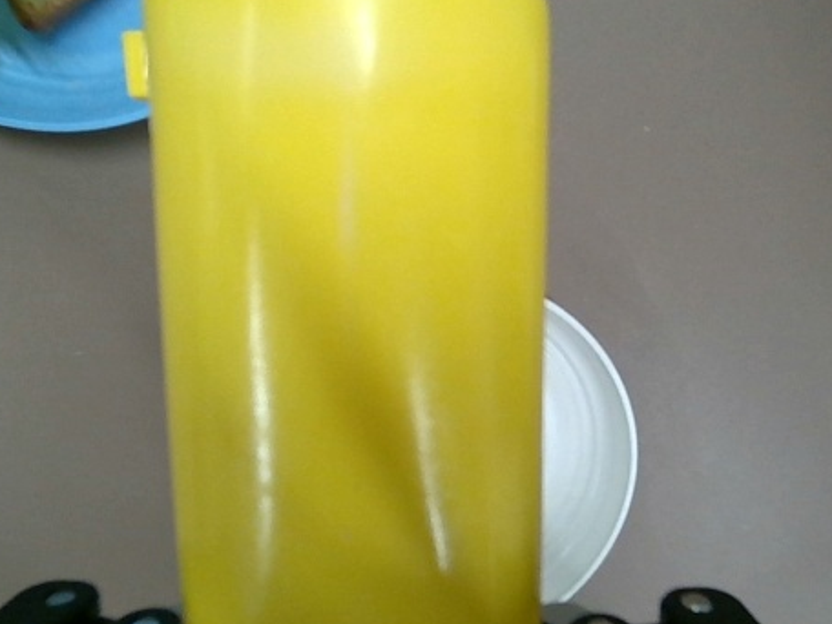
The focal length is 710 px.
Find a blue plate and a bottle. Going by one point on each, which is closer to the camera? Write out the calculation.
Blue plate: at (50, 99), depth: about 27.4 cm
Bottle: at (349, 318), depth: about 7.4 cm
Comparison: 7.4 < 27.4
Closer to the camera: bottle
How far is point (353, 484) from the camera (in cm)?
7.7
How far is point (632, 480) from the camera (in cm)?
34.0
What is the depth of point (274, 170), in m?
0.07
